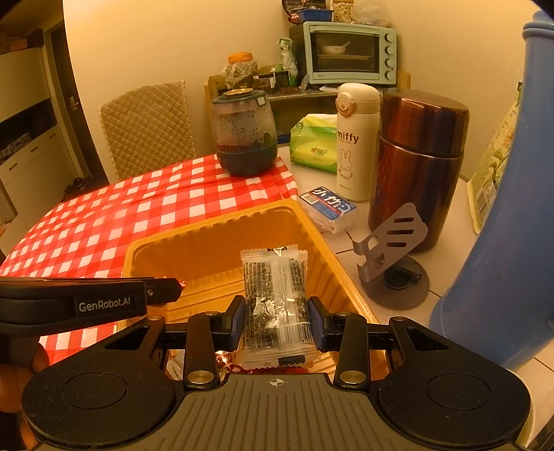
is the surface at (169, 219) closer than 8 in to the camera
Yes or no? No.
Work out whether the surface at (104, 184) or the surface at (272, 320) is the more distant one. surface at (104, 184)
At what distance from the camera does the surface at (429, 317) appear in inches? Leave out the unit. 9.4
